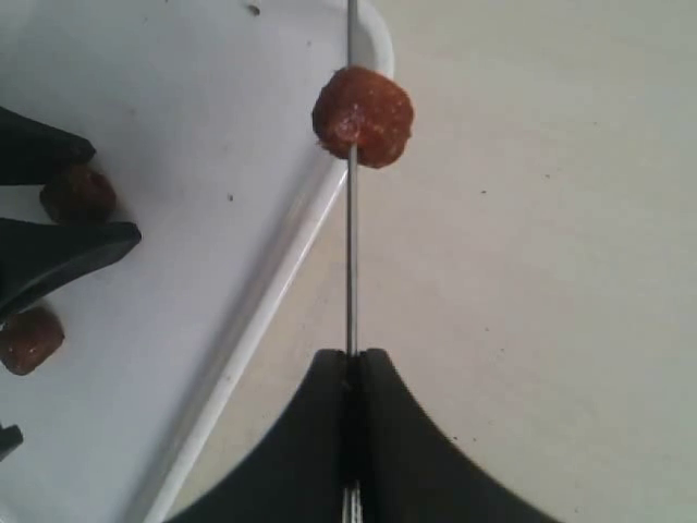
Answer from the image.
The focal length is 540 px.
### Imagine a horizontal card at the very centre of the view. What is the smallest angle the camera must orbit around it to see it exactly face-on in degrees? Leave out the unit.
17

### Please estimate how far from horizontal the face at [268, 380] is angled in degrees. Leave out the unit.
0

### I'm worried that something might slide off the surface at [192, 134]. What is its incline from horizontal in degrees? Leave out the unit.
0

